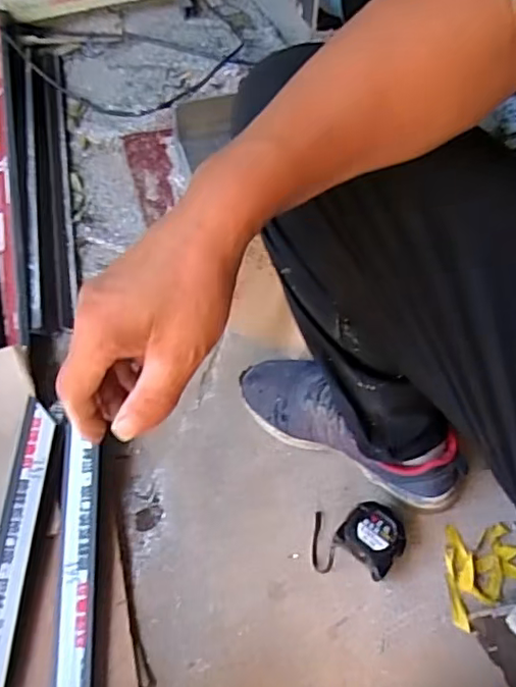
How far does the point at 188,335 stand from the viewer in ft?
1.09

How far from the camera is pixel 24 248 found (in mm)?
848

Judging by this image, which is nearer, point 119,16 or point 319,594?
point 319,594

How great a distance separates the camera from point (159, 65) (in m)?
1.10

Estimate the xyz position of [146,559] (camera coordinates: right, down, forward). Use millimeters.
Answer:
(-124, 240, 689)

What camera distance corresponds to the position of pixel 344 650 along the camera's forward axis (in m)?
0.65

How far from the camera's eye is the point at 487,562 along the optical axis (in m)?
0.68

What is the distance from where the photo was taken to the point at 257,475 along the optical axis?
2.419 feet

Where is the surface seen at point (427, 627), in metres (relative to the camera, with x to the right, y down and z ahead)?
(0.184, 0.305, 0.660)

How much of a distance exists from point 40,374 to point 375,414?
448 millimetres

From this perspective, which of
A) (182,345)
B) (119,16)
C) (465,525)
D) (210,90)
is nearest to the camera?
(182,345)

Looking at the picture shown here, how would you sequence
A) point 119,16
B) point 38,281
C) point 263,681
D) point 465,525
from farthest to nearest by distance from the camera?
point 119,16
point 38,281
point 465,525
point 263,681

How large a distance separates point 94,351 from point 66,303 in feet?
1.75

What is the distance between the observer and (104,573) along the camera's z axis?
0.67 meters

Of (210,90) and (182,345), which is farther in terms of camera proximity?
(210,90)

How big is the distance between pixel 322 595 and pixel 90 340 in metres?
0.47

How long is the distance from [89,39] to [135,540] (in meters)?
0.92

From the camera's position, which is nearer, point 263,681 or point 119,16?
point 263,681

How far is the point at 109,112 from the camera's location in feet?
3.38

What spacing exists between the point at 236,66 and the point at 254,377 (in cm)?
60.8

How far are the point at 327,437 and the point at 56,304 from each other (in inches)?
16.09

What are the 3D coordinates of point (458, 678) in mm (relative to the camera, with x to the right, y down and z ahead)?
(209, 346, 636)

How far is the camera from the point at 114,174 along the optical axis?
0.97 meters
